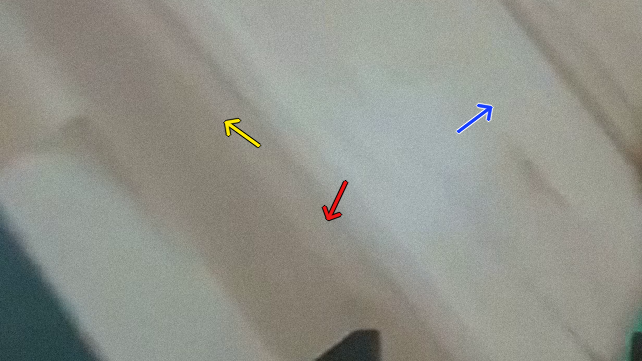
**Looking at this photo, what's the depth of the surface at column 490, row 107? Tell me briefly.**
17 centimeters.

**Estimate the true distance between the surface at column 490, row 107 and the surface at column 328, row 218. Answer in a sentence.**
I get 5 centimeters.

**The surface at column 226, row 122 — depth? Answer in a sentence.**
That's 17 centimeters.

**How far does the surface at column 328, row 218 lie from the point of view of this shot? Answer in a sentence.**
Its depth is about 16 centimeters.

